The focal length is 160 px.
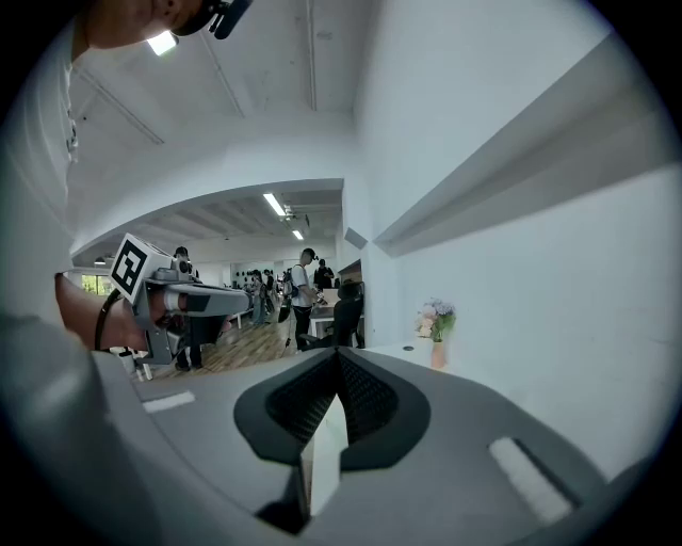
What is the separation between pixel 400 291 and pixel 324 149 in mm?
1612

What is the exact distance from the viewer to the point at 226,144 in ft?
4.625

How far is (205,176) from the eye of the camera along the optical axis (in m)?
1.383

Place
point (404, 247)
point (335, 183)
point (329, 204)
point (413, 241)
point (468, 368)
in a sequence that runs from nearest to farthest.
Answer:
point (468, 368)
point (413, 241)
point (404, 247)
point (335, 183)
point (329, 204)

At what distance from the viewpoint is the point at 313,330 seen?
2080mm

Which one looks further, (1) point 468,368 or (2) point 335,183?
(2) point 335,183

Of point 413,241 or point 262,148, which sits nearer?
point 413,241

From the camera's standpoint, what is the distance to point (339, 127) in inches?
58.60

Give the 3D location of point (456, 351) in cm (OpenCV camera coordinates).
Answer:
(53.0, 36.3, 58.5)

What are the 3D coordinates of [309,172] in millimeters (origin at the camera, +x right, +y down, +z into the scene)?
(-302, -1002, 1454)

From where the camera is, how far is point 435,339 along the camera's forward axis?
0.635 m

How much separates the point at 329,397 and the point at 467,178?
64.4 cm

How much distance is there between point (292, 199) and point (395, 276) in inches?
128.53

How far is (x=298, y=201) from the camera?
3.588 meters

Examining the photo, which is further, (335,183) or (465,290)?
(335,183)

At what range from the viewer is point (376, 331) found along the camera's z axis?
4.288 ft

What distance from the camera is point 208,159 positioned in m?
1.391

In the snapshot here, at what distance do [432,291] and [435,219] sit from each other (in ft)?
1.249

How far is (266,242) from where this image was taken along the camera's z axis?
15.930ft

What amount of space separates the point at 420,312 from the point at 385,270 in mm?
682

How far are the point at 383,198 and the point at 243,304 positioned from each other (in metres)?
1.039

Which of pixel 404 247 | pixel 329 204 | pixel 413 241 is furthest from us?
pixel 329 204

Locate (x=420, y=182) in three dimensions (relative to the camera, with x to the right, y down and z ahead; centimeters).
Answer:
(32.0, -35.0, 54.7)
